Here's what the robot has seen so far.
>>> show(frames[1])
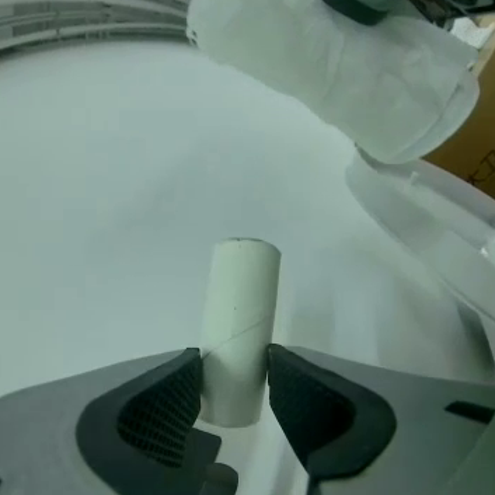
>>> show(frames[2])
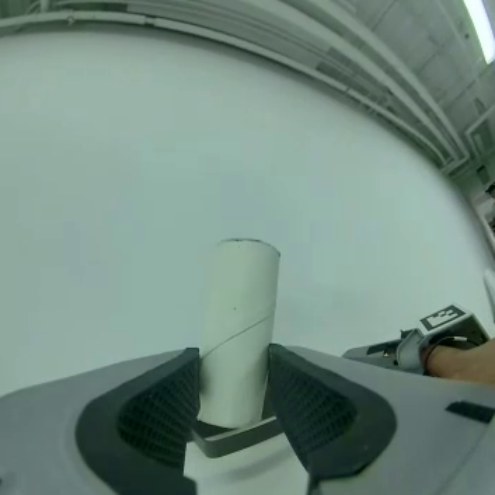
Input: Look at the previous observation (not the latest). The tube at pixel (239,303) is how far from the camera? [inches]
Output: 4 inches
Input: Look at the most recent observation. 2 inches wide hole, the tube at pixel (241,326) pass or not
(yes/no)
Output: yes
